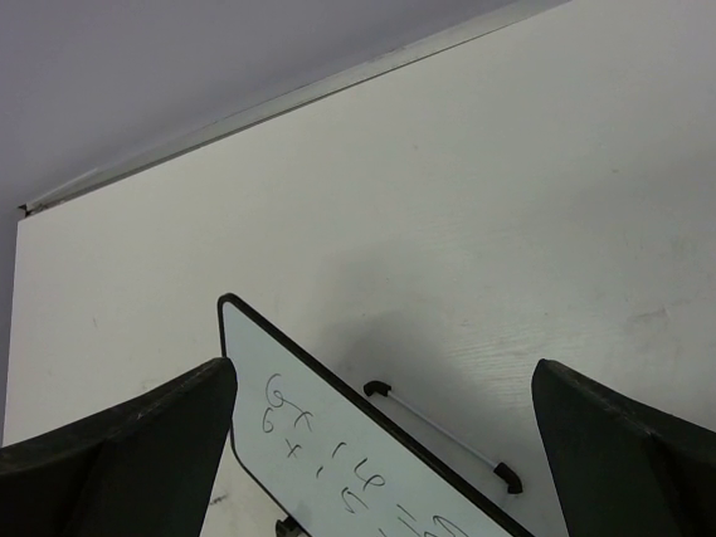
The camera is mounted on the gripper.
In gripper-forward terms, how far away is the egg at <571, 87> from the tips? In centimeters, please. I can't see the egg here.
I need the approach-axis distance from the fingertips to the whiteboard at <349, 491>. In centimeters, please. 3.8 centimeters
